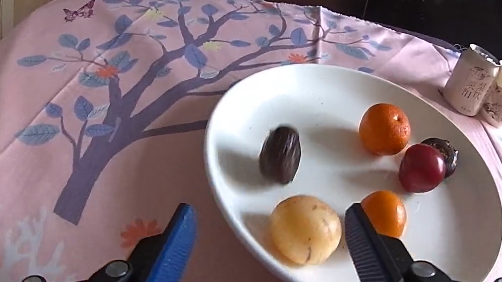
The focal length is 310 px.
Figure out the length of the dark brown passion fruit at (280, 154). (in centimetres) 4.1 cm.
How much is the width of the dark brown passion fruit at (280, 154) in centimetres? 2.9 cm.
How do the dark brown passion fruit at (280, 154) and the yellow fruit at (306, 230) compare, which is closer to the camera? The yellow fruit.
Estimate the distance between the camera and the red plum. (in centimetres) 21.8 cm.
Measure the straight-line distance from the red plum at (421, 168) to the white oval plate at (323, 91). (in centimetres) 13.1 cm.
